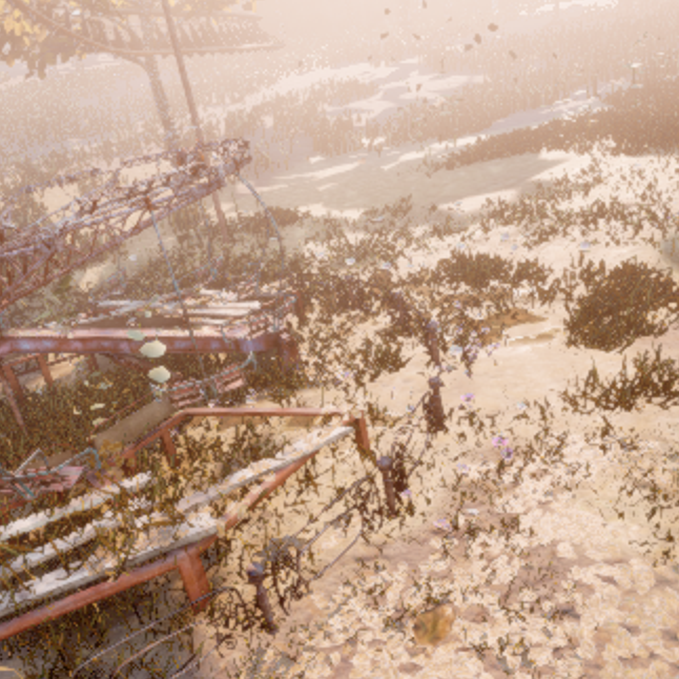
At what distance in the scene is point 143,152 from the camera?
4066 cm

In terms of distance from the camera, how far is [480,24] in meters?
63.7

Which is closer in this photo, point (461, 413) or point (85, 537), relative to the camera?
point (85, 537)

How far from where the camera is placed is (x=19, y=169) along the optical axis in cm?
3936

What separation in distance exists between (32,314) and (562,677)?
19.4m

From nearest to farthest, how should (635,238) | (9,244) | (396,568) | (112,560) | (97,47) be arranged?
1. (112,560)
2. (396,568)
3. (9,244)
4. (635,238)
5. (97,47)

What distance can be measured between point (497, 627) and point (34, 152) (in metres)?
43.1

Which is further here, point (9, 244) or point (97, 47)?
point (97, 47)

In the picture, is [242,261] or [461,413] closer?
[461,413]

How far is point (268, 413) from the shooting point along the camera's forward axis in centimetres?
907

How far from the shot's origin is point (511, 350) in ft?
36.5

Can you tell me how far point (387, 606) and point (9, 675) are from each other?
3.81m

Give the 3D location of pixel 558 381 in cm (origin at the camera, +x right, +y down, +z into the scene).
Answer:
(294, 62, 987)

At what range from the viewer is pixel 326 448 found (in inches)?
363

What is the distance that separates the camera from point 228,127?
4012 centimetres

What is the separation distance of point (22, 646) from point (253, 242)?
15.0 m

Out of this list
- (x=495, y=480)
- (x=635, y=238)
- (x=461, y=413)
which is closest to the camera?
(x=495, y=480)

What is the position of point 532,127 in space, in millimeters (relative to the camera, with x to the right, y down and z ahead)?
(7791, -8785, 30193)

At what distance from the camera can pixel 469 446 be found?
8.64m

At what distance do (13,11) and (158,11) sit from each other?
6902 millimetres

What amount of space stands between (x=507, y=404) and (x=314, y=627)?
4533mm

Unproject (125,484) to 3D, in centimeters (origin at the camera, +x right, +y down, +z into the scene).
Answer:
(-261, 176, 773)

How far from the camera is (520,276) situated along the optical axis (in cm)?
1409
